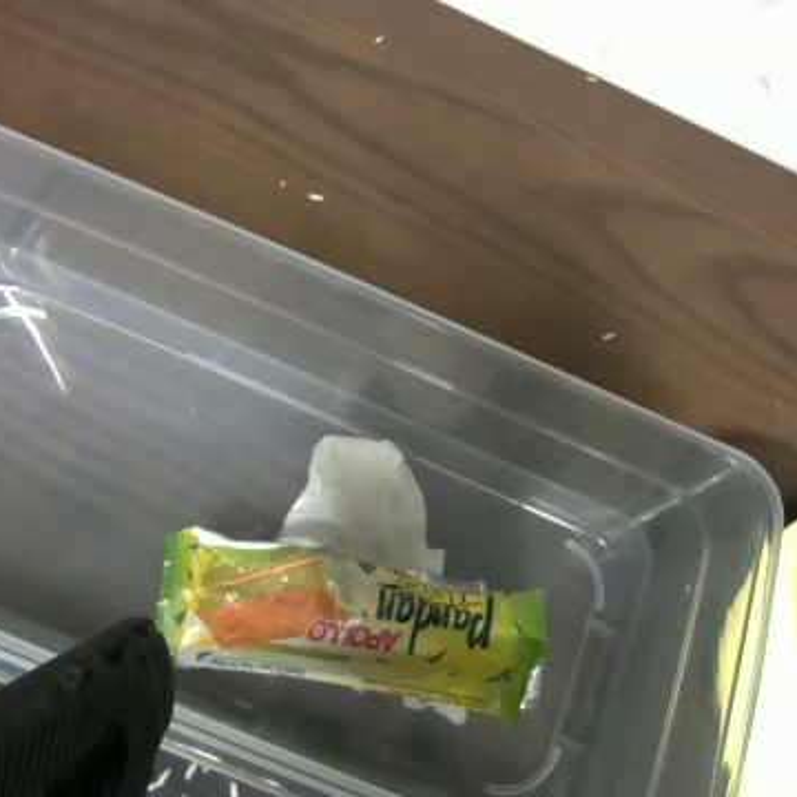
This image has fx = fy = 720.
**Would you mind estimating how wide the green-and-orange wrapper is in centimeters? Use a full sentence.**
The green-and-orange wrapper measures 3.9 cm across.

**If you measured the green-and-orange wrapper with a tape, what would you get along its longest side in centimeters? Use a full sentence.**
The object referred to as the green-and-orange wrapper is roughly 12.8 cm long.

